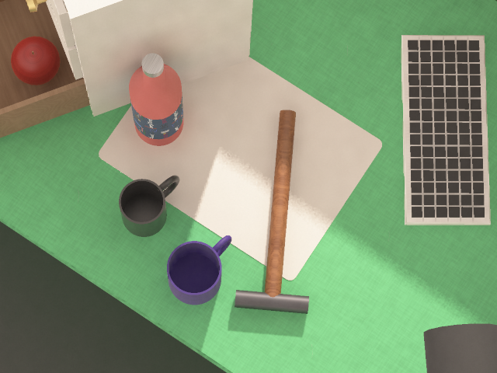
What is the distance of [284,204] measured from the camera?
8.807 feet

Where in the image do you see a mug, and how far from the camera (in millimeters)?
(196, 270), 2679 millimeters

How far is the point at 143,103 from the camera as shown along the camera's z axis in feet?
8.317

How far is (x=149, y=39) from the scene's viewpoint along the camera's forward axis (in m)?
2.483

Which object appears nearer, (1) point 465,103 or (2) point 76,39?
(2) point 76,39

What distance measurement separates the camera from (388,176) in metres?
2.723

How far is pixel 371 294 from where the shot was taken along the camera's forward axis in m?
2.680

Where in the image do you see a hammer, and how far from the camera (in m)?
[277, 231], 2.672 m

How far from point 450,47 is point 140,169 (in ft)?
1.697

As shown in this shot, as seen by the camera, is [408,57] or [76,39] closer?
[76,39]

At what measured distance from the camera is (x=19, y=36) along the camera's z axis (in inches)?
108.25

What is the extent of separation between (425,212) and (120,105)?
0.495 m

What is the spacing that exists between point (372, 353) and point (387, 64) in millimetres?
453

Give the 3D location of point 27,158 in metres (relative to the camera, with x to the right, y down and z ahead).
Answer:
(-0.339, -0.043, 2.719)

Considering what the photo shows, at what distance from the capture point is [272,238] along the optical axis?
267.2cm

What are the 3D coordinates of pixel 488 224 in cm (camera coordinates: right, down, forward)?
(36.5, 5.9, 270.3)

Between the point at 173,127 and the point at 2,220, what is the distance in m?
0.299

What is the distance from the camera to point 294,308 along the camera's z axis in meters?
2.647

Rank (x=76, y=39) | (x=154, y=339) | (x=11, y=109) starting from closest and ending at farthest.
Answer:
(x=76, y=39) → (x=11, y=109) → (x=154, y=339)
